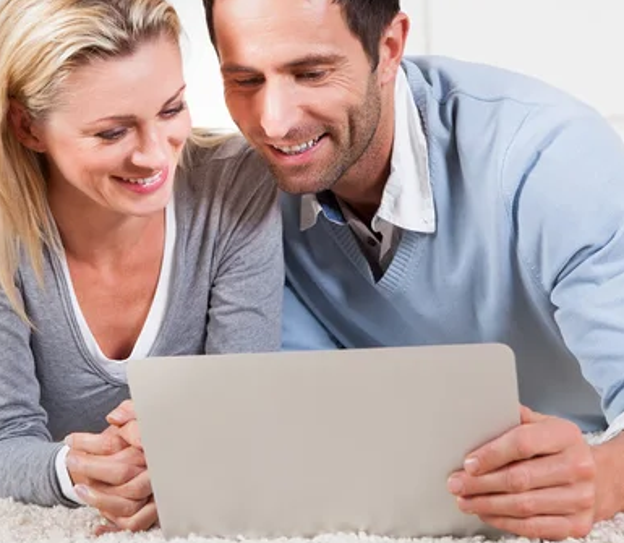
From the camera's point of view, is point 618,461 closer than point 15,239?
Yes

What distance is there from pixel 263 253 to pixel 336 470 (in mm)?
590

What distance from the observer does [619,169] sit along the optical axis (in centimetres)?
146

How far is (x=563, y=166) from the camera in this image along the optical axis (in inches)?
56.6

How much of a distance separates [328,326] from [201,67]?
1275 millimetres

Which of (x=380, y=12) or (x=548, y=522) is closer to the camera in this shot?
(x=548, y=522)

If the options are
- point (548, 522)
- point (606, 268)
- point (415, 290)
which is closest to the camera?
point (548, 522)

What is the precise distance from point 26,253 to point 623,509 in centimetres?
82

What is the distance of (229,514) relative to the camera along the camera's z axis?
1.16 m

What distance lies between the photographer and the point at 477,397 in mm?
1044

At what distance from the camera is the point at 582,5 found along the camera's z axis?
128 inches

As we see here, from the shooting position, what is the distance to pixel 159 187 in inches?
60.2

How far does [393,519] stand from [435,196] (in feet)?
1.79

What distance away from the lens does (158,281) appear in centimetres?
168

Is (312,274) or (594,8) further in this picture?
(594,8)

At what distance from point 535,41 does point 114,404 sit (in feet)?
6.32

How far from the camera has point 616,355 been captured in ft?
4.43

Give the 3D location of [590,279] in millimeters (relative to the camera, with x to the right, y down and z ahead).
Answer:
(321, 9, 1404)

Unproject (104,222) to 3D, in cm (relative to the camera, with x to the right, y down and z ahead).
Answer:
(-28, -7, 165)

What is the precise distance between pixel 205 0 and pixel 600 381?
0.71 m

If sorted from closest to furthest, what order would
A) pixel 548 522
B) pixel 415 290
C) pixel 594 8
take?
1. pixel 548 522
2. pixel 415 290
3. pixel 594 8

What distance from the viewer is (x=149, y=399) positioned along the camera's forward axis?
1.10 meters

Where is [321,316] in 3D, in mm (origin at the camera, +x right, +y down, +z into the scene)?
(14, 67, 1815)
